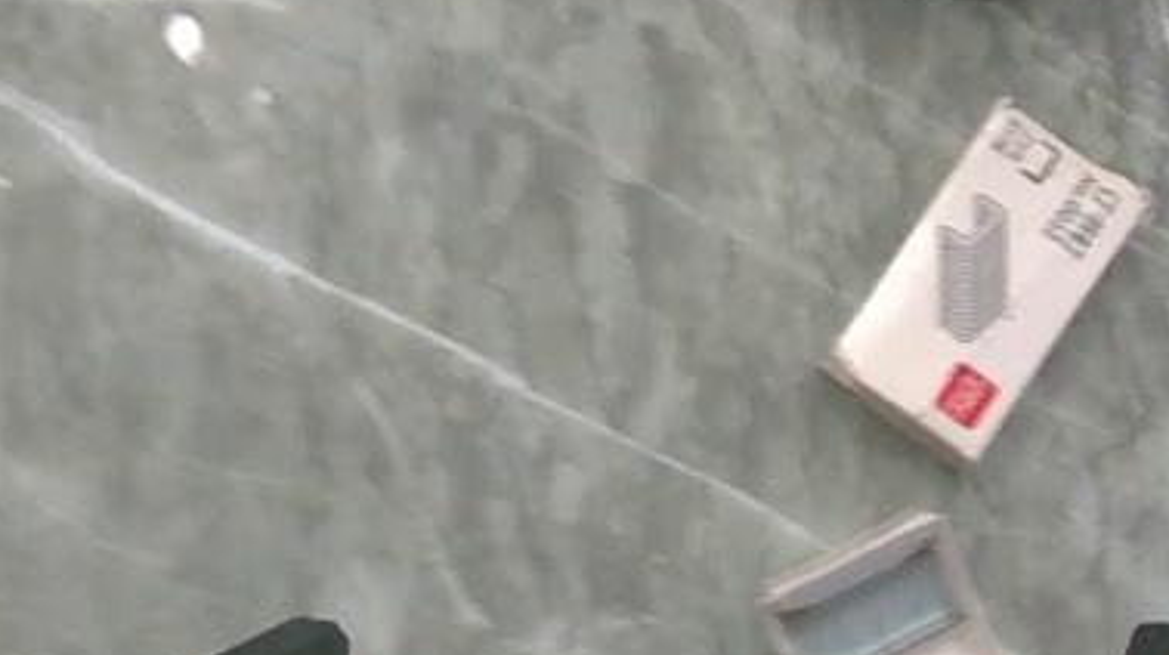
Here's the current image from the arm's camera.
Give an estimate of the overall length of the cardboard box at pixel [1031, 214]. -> roughly 5.4 cm
